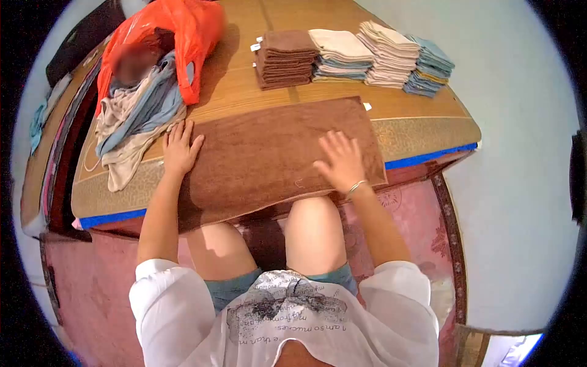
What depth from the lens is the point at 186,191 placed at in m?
0.38

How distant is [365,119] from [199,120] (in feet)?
1.49

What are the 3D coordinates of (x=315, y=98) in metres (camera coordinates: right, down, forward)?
(0.048, -0.224, 0.497)

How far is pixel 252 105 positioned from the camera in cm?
46.2

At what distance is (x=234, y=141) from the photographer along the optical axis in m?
0.42

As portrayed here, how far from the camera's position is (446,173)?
821 millimetres

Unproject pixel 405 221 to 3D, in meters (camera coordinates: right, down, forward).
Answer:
(0.589, 0.240, 0.888)

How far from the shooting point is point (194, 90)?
1.364 ft

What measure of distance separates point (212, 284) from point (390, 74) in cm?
81.3

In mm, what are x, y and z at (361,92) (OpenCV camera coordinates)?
(195, -266, 518)

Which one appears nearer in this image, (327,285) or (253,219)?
(327,285)

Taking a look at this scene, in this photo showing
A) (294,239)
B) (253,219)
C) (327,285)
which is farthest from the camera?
(253,219)

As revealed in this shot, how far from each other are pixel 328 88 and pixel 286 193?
1.106 feet

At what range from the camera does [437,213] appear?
35.31 inches

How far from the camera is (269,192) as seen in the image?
0.42 m

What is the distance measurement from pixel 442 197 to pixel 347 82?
910mm

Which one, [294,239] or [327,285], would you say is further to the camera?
[294,239]

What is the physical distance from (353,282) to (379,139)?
0.41 m

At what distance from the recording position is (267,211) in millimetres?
825

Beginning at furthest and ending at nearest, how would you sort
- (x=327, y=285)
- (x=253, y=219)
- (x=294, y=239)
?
(x=253, y=219) > (x=294, y=239) > (x=327, y=285)

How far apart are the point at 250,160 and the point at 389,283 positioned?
0.39 m

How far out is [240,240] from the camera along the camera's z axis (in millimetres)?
442

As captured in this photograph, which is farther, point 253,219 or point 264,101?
point 253,219
